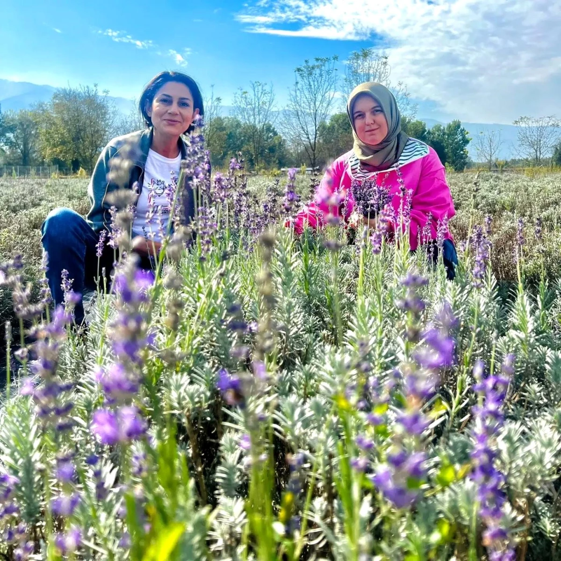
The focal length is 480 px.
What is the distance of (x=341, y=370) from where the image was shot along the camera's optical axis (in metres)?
1.06

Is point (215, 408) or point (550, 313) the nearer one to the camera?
point (215, 408)

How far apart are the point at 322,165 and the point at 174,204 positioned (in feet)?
123

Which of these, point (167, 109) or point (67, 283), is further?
point (167, 109)

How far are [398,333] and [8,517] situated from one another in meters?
1.53

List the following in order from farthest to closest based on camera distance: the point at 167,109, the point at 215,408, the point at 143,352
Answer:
the point at 167,109, the point at 215,408, the point at 143,352

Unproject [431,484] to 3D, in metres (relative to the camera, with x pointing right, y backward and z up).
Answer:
(0.39, -1.26, -0.53)

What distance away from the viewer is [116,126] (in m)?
57.2

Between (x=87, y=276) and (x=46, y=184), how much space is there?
18.1 metres

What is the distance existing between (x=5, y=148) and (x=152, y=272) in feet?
262

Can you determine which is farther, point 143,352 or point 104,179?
point 104,179

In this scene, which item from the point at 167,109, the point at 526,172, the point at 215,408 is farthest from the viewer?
the point at 526,172

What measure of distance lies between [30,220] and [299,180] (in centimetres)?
1113

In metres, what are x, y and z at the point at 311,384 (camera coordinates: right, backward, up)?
(0.11, -1.77, -0.38)

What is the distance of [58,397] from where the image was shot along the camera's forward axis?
176cm

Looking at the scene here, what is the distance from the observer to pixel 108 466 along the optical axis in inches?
50.1

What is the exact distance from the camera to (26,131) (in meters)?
70.4

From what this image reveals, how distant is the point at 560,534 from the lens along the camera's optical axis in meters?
1.36

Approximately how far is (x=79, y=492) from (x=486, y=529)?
104cm

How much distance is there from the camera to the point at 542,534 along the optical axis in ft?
4.57

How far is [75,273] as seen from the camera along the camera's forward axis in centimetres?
390

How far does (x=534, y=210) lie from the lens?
861 centimetres

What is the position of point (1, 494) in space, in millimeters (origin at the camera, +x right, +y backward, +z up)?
(-687, -1192, -527)
